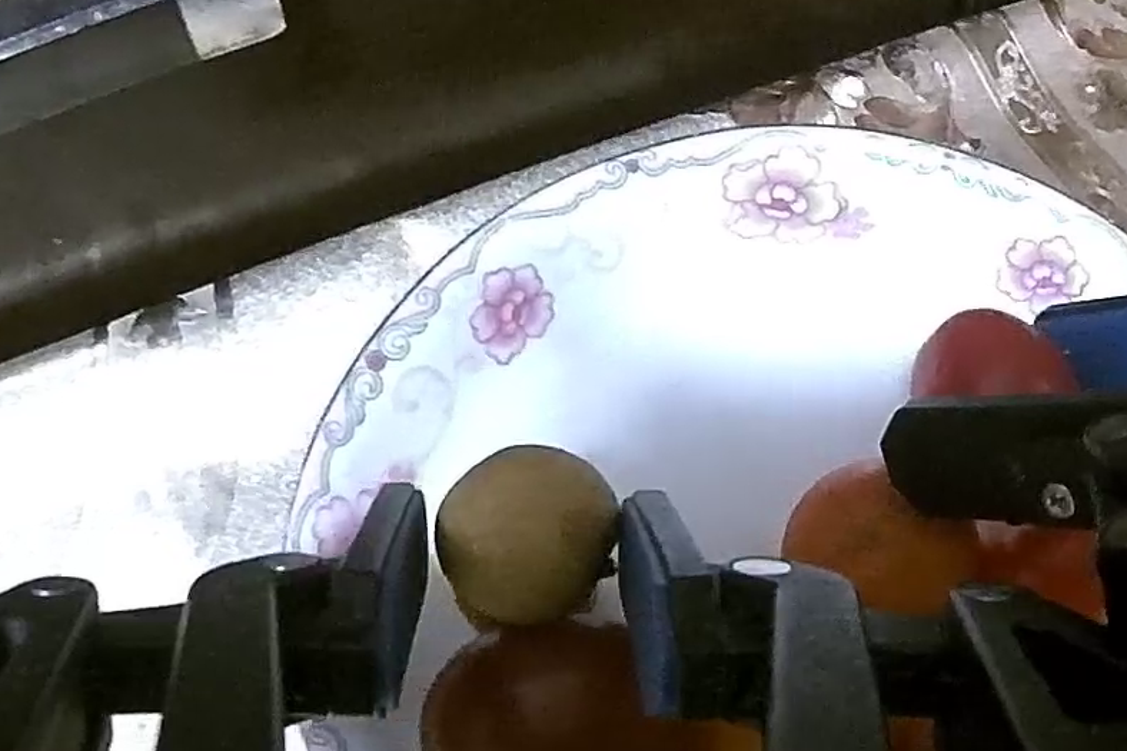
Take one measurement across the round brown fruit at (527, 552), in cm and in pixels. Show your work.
True size ~ 2.6 cm
Edges: (527, 445), (527, 627)
Apparent size = 627 - 445 = 182 px
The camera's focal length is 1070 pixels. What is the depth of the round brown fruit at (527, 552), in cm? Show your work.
Distance = focal length * true size / apparent size = 1070 * 2.6 / 182 = 15.3 cm
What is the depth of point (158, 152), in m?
0.222
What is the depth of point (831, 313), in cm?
21.9
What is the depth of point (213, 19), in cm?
18.6
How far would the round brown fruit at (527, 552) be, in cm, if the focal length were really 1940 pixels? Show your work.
Distance = focal length * true size / apparent size = 1940 * 2.6 / 182 = 27.7 cm
